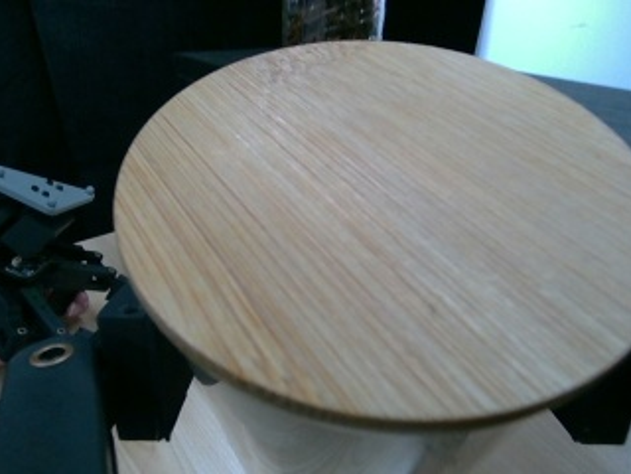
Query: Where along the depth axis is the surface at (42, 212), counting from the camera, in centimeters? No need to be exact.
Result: 27
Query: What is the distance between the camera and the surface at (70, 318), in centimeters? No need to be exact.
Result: 34
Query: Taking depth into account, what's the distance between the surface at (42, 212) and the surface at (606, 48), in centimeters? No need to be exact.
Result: 176
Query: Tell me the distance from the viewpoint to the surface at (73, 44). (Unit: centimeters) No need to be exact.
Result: 103
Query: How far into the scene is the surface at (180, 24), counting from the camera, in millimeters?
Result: 1174
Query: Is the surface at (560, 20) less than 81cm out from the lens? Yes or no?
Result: No.
